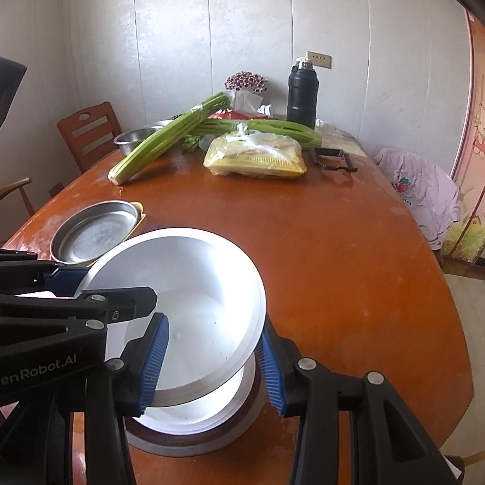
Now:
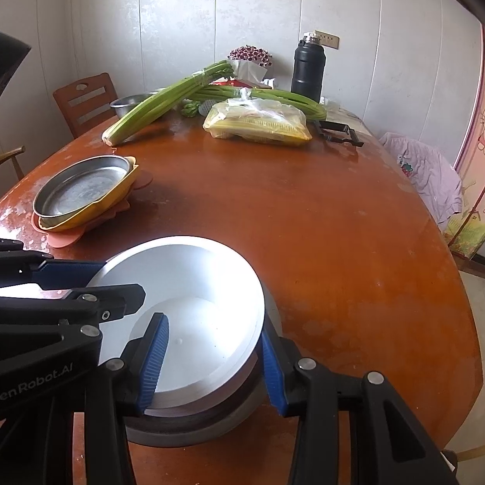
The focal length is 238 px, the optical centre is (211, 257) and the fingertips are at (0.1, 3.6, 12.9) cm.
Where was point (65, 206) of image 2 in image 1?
[80, 251]
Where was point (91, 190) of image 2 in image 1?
[103, 235]
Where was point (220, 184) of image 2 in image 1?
[221, 225]
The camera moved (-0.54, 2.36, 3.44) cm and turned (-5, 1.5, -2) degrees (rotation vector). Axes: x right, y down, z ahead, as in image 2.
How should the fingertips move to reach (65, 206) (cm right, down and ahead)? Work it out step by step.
Match in image 1: (80, 251)
Lens distortion: too large to triangulate
Depth ≈ 25.7 cm
Right of the camera ≈ -18.6 cm
Down from the camera ≈ -6.4 cm
Offset = (right, down, depth) - fingertips = (-18.6, -6.4, 25.7) - (0.1, 3.6, 12.9) = (-18.7, -10.0, 12.8) cm
Between the fingers? no
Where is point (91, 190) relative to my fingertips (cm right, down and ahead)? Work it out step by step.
Match in image 1: (103, 235)
Lens distortion: too large to triangulate
Depth ≈ 27.7 cm
Right of the camera ≈ -15.9 cm
Down from the camera ≈ -8.8 cm
Offset = (right, down, depth) - fingertips = (-15.9, -8.8, 27.7) - (0.1, 3.6, 12.9) = (-16.0, -12.4, 14.8) cm
Between the fingers? no
